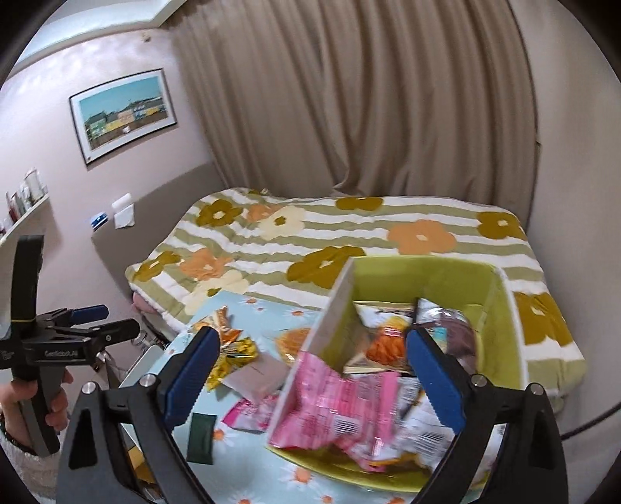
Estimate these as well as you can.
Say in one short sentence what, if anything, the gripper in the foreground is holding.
The gripper is open and isn't holding anything.

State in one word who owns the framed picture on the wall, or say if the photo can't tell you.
Unknown

Estimate, in the real 3D scene, the distance from the surface at 276,279 to the surface at 331,220.
Approximately 492mm.

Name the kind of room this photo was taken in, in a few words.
A bedroom

What is the distance between the camera and the green bin at 427,275?
369mm, roughly.

